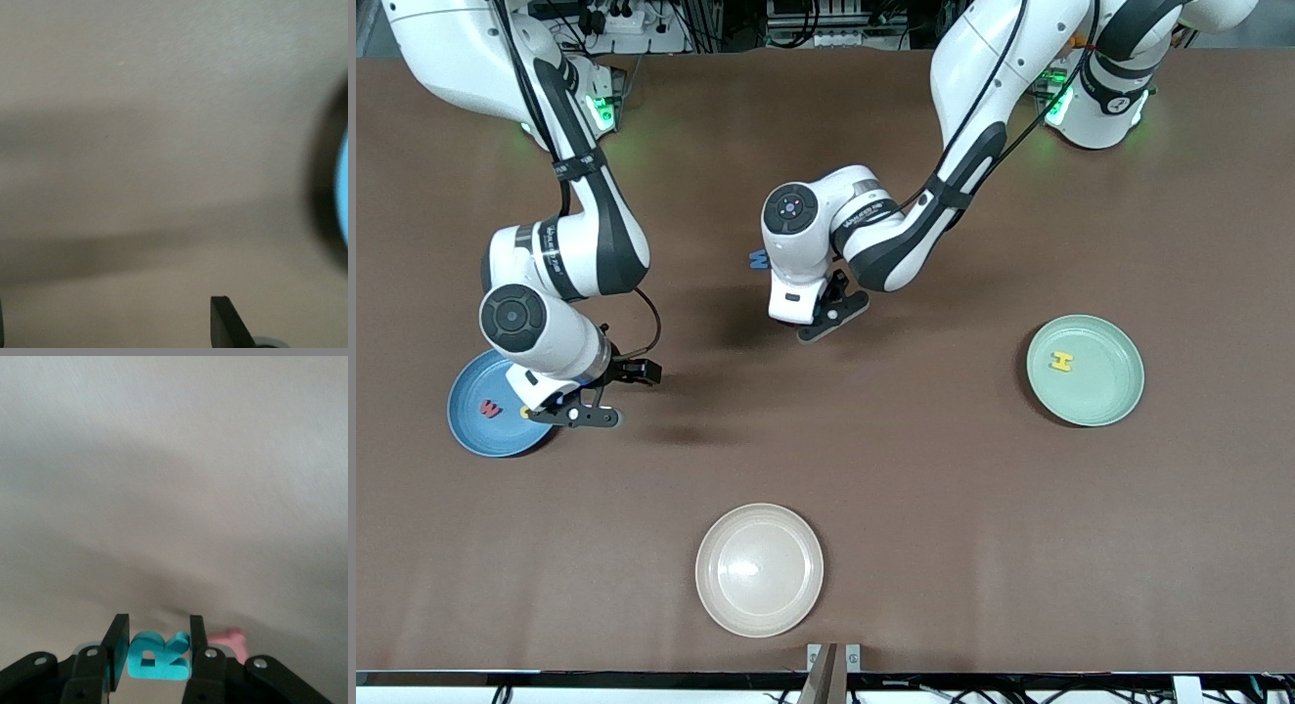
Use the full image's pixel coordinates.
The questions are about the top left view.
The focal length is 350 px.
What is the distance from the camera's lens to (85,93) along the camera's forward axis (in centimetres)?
21.9

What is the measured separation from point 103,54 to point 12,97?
64mm

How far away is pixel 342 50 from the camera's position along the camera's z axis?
23.6 cm

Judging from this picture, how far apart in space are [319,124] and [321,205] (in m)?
0.057

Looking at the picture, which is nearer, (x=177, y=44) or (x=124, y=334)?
(x=177, y=44)

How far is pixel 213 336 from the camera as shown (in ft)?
0.476

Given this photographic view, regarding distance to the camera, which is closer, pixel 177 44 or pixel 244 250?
pixel 177 44

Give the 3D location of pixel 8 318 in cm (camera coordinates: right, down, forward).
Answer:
(-12.2, 10.8, 24.8)

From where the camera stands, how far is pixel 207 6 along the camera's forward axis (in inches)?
8.60

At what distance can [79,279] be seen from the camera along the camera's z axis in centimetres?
24.8

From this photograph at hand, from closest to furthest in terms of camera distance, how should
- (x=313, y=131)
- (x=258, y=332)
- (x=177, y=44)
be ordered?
(x=177, y=44), (x=313, y=131), (x=258, y=332)

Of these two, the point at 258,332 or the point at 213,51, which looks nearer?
the point at 213,51

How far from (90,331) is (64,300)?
1.27 inches

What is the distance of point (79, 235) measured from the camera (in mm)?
240

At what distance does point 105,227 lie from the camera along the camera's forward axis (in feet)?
0.793

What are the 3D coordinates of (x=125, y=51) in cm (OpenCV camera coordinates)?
(-3.1, -7.6, 21.7)

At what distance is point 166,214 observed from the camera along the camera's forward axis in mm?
246

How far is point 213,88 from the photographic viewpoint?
0.231m

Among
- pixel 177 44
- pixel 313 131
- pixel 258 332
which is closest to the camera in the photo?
pixel 177 44

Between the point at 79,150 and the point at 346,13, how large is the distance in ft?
0.620

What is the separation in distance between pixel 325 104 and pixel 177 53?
0.103m

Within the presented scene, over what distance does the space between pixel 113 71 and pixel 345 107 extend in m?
0.154

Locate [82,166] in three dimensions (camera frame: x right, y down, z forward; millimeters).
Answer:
(-61, -5, 230)
